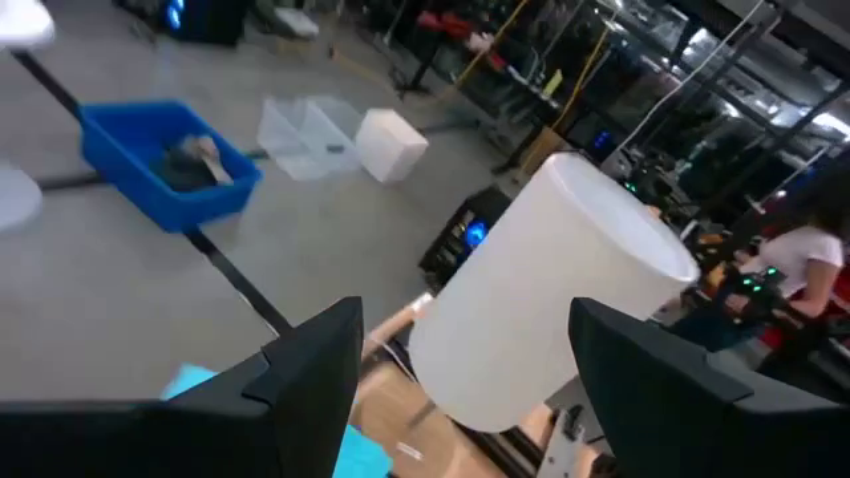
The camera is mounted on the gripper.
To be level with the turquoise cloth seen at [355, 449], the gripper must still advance 9.8 inches.
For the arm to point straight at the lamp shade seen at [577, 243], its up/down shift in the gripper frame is 2.3 inches down.
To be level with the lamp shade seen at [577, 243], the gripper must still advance 8.5 inches.
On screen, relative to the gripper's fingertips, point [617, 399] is lower.
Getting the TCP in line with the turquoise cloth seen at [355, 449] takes 3.5 inches to the left and 11.8 inches down.
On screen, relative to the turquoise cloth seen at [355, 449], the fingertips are higher.
